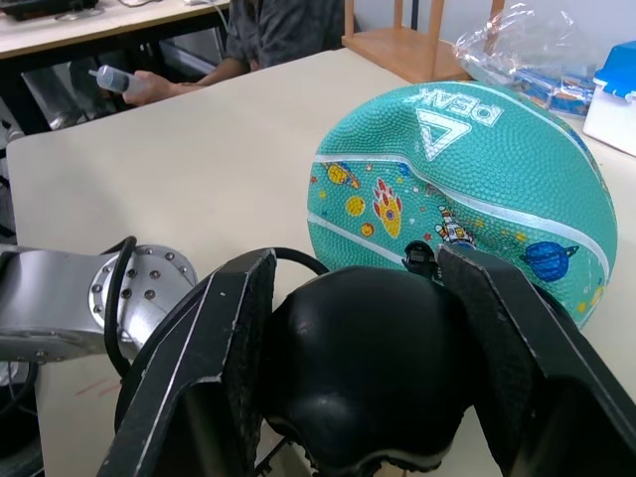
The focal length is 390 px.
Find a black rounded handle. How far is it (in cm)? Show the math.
Pixel: (369, 362)
Endpoints: (260, 372), (483, 372)
Size in the image = 483 - 260 = 223 px
Physical size: about 4.2 cm
Depth = focal length * physical size / size in the image = 390 * 4.2 / 223 = 7.3 cm
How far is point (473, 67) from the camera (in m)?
0.604
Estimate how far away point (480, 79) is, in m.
0.598
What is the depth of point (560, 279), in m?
0.166
